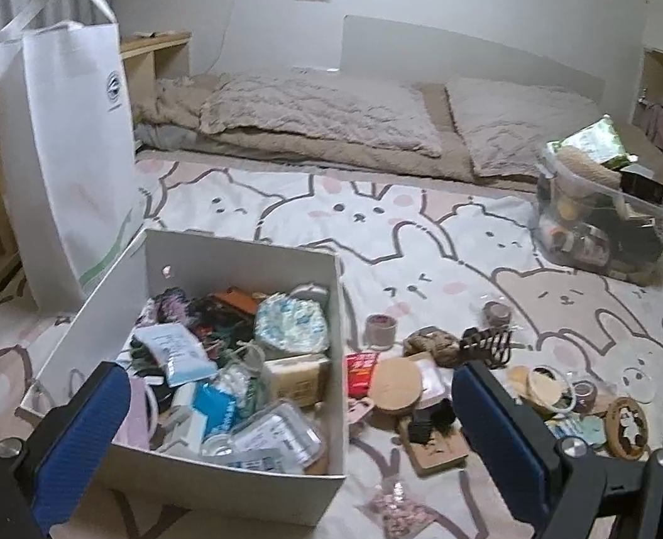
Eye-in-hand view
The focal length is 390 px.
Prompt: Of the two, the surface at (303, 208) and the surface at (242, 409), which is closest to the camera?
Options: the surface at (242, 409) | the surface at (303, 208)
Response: the surface at (242, 409)

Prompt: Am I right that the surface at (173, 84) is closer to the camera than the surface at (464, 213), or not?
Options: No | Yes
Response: No

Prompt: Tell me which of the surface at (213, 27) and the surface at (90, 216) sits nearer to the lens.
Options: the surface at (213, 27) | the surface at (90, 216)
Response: the surface at (90, 216)

